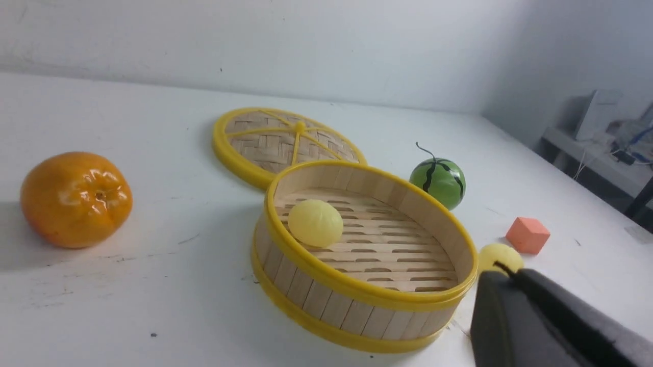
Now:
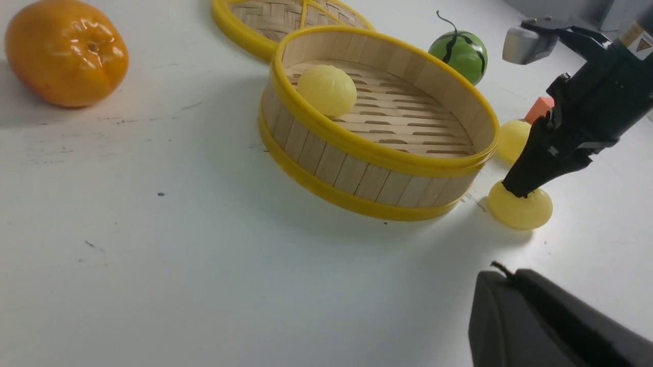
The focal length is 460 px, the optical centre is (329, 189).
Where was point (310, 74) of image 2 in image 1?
[299, 209]
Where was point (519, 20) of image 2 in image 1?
[498, 133]
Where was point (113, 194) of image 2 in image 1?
[108, 337]
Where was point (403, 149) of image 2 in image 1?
[387, 278]
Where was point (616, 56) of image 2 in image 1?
moved
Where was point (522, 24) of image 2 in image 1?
moved
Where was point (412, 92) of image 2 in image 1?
[396, 218]
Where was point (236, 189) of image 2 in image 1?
[226, 325]
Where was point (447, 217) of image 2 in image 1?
[432, 346]
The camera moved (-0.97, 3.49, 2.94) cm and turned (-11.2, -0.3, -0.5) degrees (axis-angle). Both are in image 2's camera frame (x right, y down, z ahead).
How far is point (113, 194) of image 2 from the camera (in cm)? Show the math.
Match in image 1: (108, 337)
Lens distortion: small
Corrected for the turn = (108, 337) rotated by (11.2, 0.3, 0.5) degrees = (119, 240)
Shift in y = 240 − 194 = 46 px
Pixels from centre = 240 − 189 = 51 px
Depth = (focal length × move down − pixels from centre × move ahead) / shift = (460 × 3.49 − 51 × 2.94) / 46 = (1605.4 − 149.94) / 46 = 1455.46 / 46 = 31.6 cm
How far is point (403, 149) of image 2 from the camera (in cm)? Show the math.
Match in image 1: (387, 278)
Lens distortion: small
Corrected for the turn = (387, 278) rotated by (11.2, 0.3, 0.5) degrees = (388, 188)
Shift in y = 188 − 149 = 39 px
Pixels from centre = 188 − 189 = -1 px
Depth = (focal length × move down − pixels from centre × move ahead) / shift = (460 × 3.49 − (-1) × 2.94) / 39 = (1605.4 − (-2.94)) / 39 = 1608.34 / 39 = 41.2 cm
